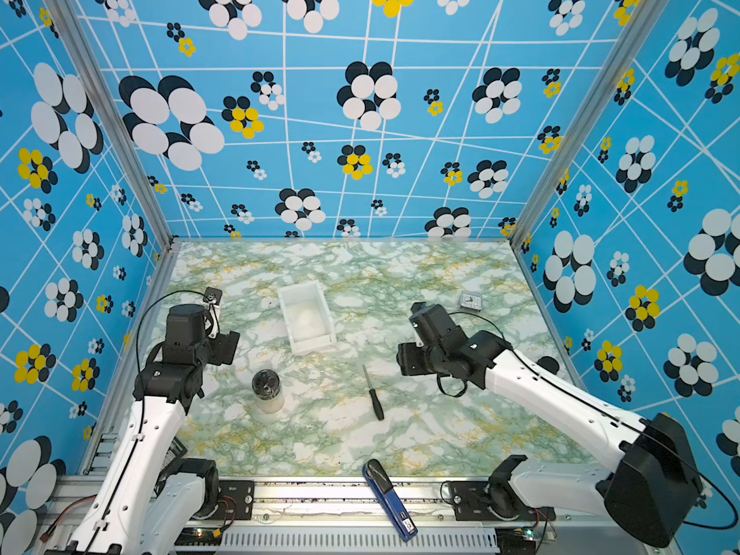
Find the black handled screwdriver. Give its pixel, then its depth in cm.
(371, 390), 89.4 cm
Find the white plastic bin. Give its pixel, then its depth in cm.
(309, 321), 102.8 cm
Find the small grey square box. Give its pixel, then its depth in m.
(472, 301), 1.042 m
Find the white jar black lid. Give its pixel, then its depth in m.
(266, 385), 0.798 m
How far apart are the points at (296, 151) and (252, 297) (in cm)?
44.0
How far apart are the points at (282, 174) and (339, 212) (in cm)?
22.6
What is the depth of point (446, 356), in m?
0.625
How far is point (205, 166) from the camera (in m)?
1.058
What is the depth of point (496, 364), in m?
0.543
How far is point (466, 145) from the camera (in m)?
1.002
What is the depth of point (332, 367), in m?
0.940
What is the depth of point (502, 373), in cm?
53.0
